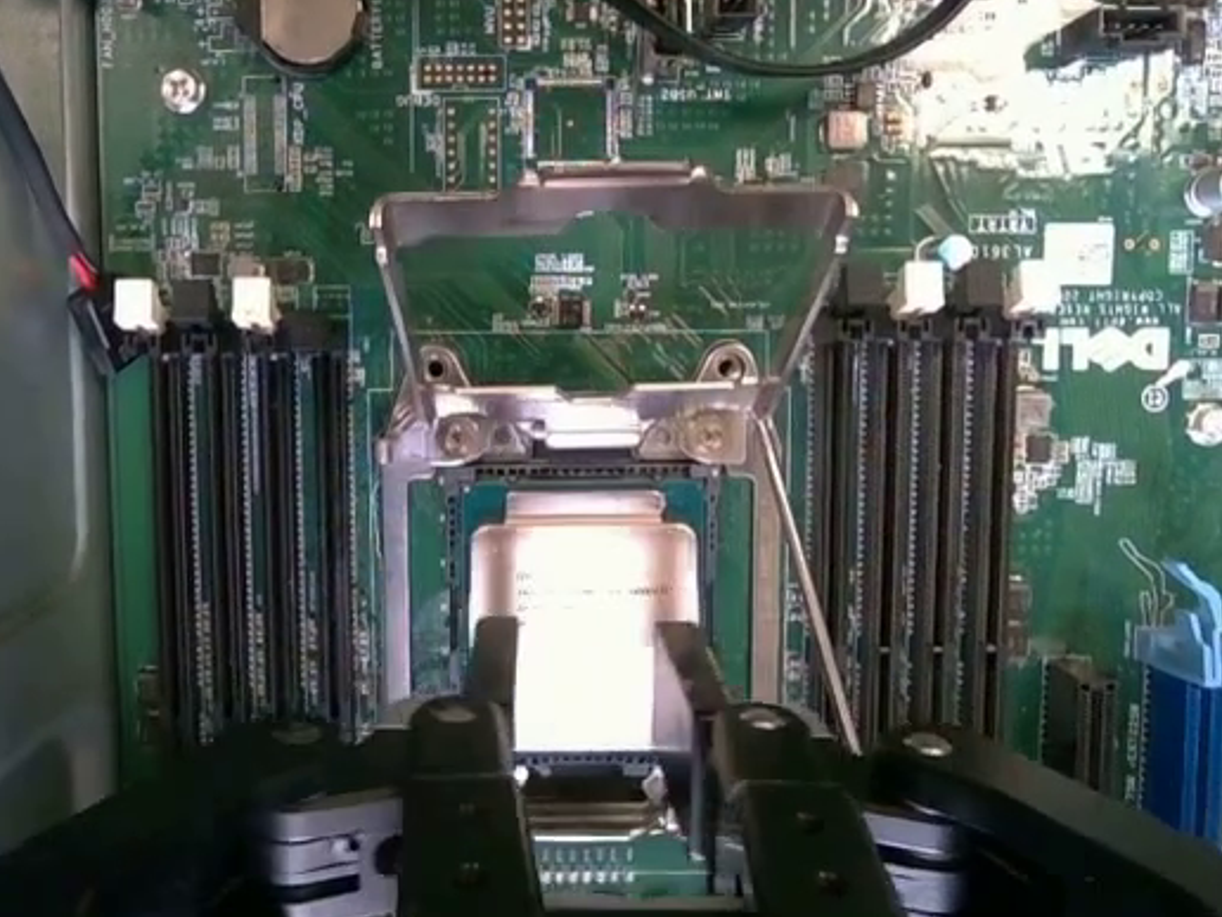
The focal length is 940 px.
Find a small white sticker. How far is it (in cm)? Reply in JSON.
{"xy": [1076, 249], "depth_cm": 17.6}
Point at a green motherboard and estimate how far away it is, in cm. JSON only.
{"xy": [1040, 138], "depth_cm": 17.5}
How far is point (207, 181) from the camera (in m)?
0.177
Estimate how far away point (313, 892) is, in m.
0.095
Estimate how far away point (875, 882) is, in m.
0.075
